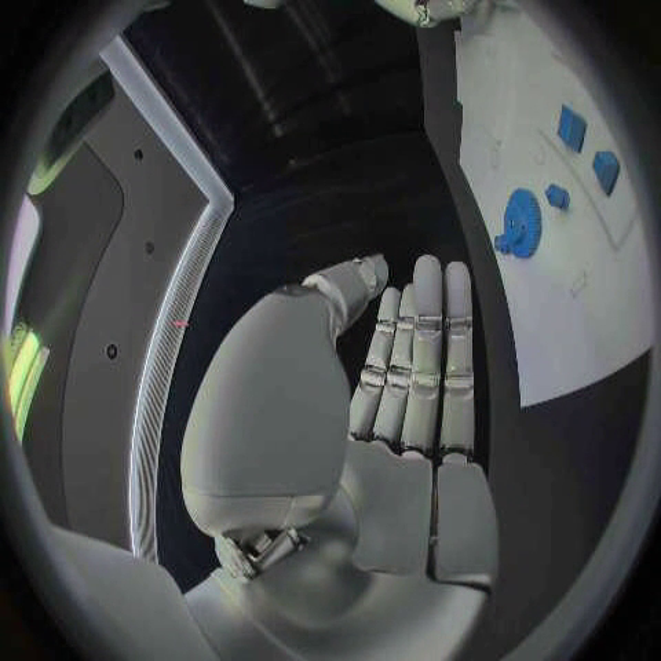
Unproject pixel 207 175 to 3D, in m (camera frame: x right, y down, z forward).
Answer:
(-1.090, -1.071, 1.170)

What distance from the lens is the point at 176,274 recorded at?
108.2 centimetres

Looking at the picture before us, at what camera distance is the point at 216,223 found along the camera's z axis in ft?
4.225

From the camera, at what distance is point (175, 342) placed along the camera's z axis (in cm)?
105.4

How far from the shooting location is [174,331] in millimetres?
1050

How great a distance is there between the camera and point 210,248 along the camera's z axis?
1.251 metres

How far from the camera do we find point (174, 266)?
107.2 cm

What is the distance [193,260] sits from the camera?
115.6 cm

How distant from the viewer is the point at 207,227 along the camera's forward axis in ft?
4.039

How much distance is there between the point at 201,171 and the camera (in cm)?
112.1
